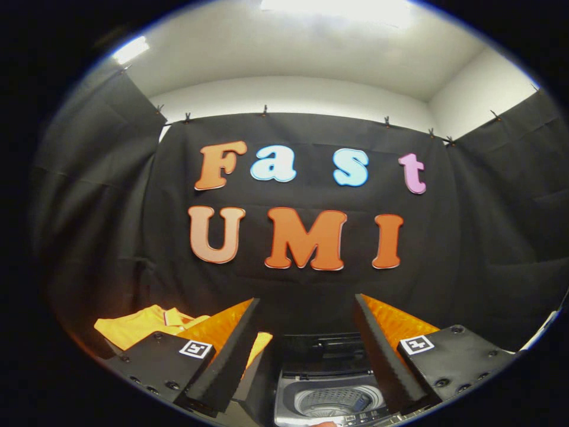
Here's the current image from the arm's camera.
**What distance is the surface at [208, 292] from the camera at?**
38.3 inches.

**How much distance separates the camera from the surface at [284, 271]?**
38.5 inches.

**18 inches — is the surface at [375, 196] closer than that to the camera? (yes/no)**
No.

